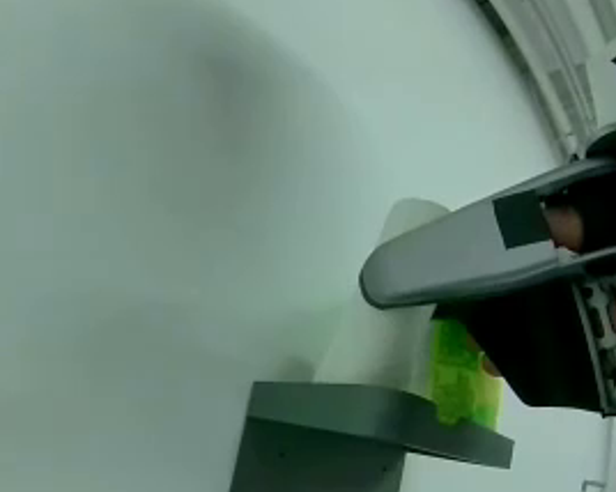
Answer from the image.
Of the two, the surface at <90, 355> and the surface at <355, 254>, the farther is the surface at <355, 254>.
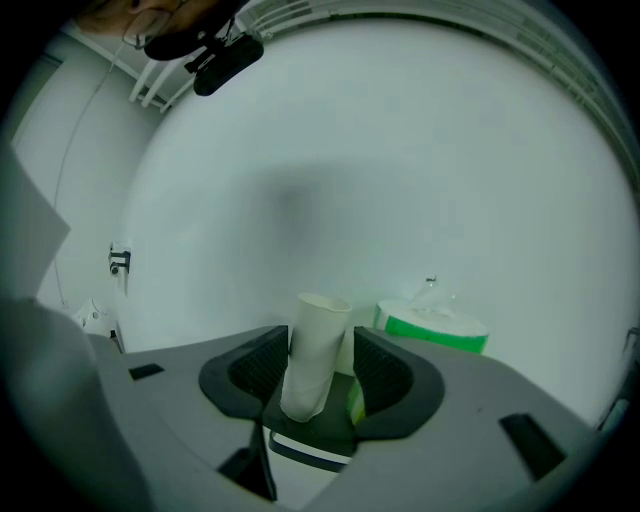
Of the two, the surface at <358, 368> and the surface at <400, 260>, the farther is the surface at <400, 260>.
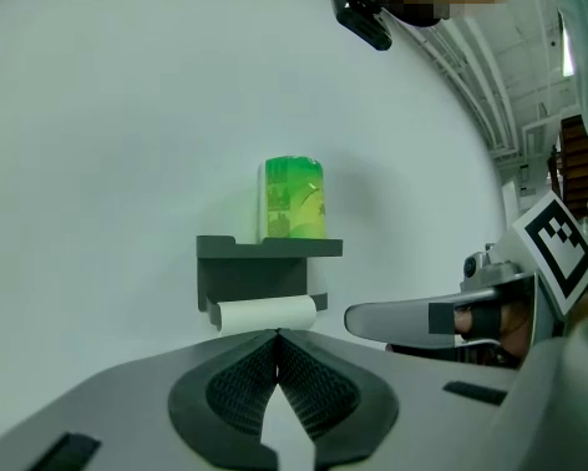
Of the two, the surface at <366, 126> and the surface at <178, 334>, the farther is the surface at <366, 126>.
